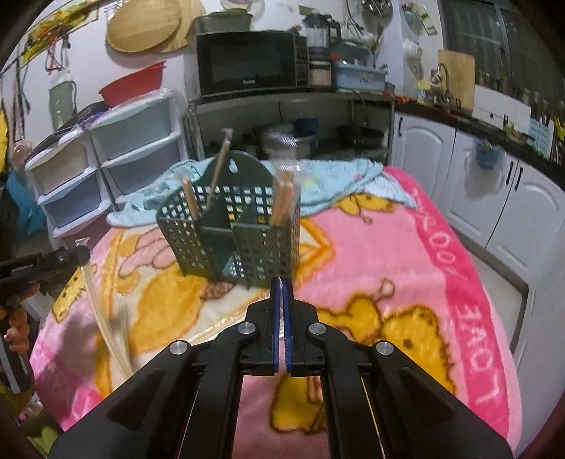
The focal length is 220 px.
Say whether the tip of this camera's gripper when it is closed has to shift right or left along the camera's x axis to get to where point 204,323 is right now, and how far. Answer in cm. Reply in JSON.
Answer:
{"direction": "left", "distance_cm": 9.5}

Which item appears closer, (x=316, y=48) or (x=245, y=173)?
(x=245, y=173)

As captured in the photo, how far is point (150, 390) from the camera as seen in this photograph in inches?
1.75

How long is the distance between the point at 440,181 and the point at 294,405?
134.7 cm

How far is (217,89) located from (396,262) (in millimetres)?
749

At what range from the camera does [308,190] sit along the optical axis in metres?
0.445

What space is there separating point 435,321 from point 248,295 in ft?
0.831

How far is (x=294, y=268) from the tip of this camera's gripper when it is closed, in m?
0.148

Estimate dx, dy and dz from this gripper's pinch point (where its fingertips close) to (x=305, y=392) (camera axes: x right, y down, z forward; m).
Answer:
(0.024, 0.124, 0.042)

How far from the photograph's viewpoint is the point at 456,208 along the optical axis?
3.179 ft

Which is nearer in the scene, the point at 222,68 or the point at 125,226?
the point at 125,226

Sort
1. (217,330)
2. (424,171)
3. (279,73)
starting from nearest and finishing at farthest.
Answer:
(217,330)
(279,73)
(424,171)

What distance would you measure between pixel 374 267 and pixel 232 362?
28.0cm

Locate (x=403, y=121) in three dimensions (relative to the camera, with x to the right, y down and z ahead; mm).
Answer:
(762, -682, 1066)

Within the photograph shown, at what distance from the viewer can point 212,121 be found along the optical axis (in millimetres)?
983

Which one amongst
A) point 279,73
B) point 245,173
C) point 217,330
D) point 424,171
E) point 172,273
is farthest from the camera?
point 424,171

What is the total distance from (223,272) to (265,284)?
2.32 inches

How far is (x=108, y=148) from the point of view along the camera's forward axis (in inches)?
21.85

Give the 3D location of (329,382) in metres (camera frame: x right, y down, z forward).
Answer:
(0.015, 0.045, 0.053)

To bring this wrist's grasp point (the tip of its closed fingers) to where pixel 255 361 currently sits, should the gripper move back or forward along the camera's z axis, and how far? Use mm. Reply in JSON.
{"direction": "back", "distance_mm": 64}

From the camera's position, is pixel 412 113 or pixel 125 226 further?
pixel 412 113

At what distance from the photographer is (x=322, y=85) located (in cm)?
81.0

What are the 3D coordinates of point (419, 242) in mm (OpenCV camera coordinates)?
(244, 19, 326)

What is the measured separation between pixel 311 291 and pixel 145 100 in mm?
745

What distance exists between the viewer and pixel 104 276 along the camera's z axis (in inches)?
12.02

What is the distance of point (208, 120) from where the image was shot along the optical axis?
0.970 meters

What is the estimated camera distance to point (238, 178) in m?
0.268
